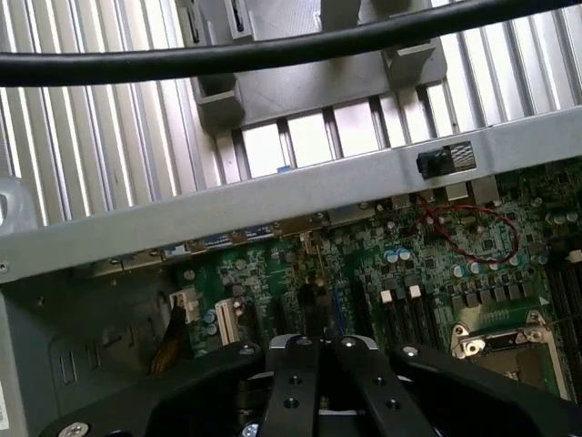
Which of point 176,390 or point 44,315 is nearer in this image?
point 176,390

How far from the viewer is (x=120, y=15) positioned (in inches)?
12.28

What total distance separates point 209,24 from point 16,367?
0.914 feet

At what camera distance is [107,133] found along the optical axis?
12.23 inches

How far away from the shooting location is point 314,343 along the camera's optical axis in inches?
4.51

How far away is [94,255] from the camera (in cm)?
13.0

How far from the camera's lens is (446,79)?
0.294 meters

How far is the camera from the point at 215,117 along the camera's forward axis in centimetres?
28.7

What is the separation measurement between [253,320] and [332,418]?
0.200 metres

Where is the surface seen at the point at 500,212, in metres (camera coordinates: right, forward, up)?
(0.158, 0.267, 0.008)

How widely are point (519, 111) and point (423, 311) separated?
0.598 ft

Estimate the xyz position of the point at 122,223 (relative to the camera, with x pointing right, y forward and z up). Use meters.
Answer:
(-0.061, 0.129, 0.000)

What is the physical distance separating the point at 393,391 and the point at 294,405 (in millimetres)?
23

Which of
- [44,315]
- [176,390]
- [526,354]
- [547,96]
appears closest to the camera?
[176,390]

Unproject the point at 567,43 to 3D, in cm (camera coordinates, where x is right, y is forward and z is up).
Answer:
(22.7, 29.0, 14.6)

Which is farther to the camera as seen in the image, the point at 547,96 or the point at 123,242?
the point at 547,96

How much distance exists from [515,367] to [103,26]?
1.432ft

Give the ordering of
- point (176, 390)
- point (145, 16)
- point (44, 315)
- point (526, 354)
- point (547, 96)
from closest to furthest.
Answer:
point (176, 390)
point (44, 315)
point (526, 354)
point (547, 96)
point (145, 16)

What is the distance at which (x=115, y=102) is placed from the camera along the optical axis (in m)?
0.311

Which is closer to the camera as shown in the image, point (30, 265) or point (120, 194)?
point (30, 265)

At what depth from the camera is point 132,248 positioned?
12.9 centimetres

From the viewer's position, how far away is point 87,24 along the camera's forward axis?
0.314 m
